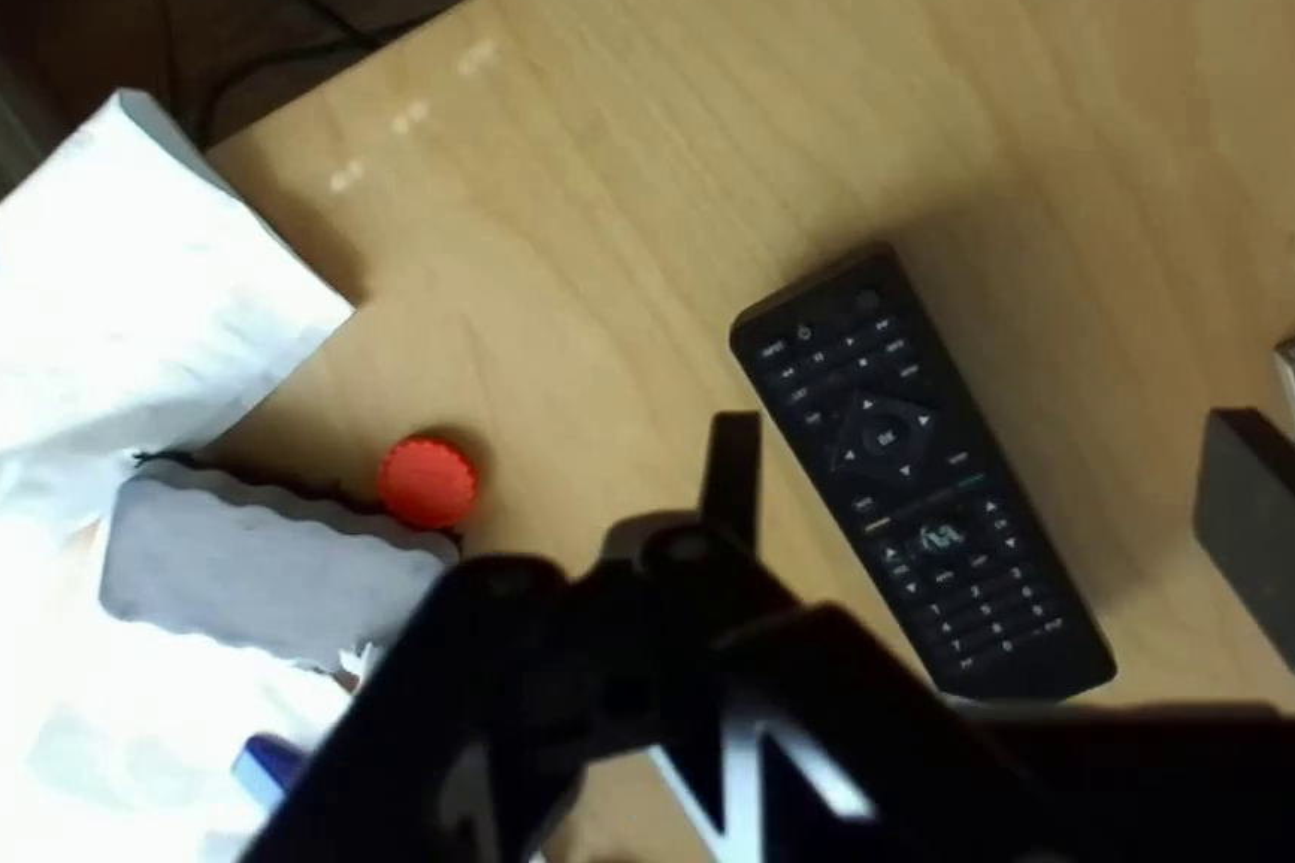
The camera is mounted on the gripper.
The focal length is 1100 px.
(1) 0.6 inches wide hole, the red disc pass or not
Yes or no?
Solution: No
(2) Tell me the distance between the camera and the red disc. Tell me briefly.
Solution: Estimated at 14.0 inches.
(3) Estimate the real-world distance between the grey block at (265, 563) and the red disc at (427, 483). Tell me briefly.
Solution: Looks like 2.2 inches.
